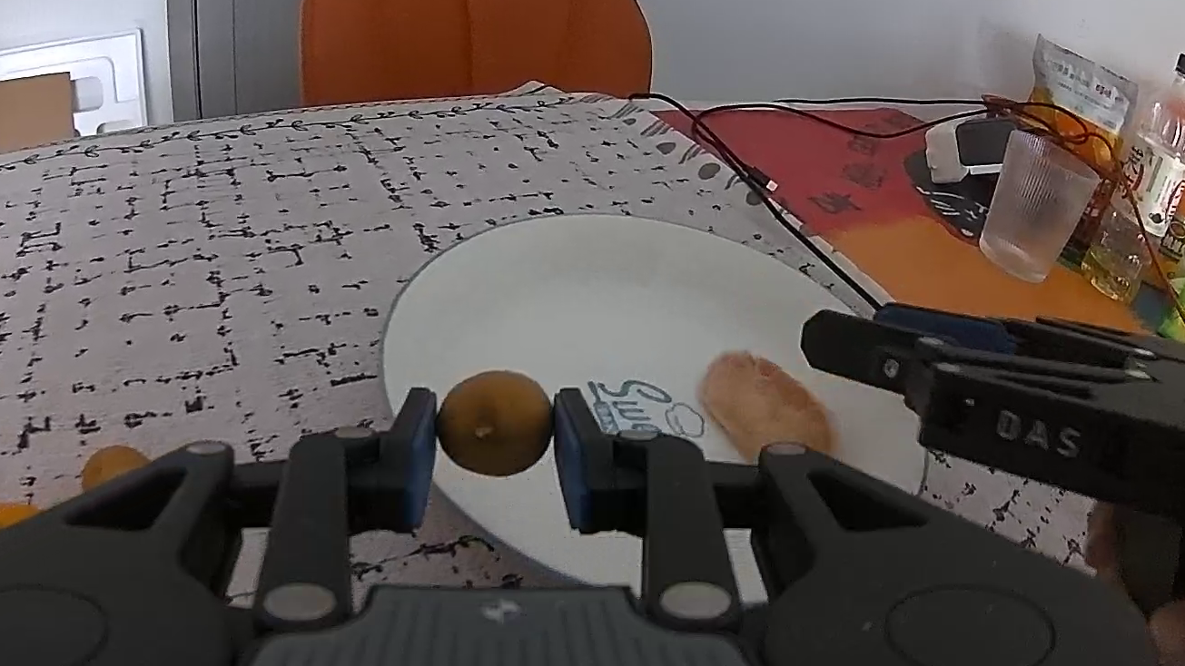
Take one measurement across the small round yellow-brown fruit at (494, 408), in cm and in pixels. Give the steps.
Physical size ~ 2.3 cm
Edge pixels: (494, 370), (494, 476)
Size in pixels = 476 - 370 = 106 px
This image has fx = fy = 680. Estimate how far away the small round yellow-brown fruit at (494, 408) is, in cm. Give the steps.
Distance from the camera = focal length * physical size / size in pixels = 680 * 2.3 / 106 = 14.8 cm
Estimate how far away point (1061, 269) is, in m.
0.444
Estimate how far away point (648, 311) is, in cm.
30.2
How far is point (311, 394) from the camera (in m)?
0.250
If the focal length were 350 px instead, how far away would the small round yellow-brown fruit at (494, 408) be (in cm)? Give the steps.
Distance from the camera = focal length * physical size / size in pixels = 350 * 2.3 / 106 = 7.6 cm
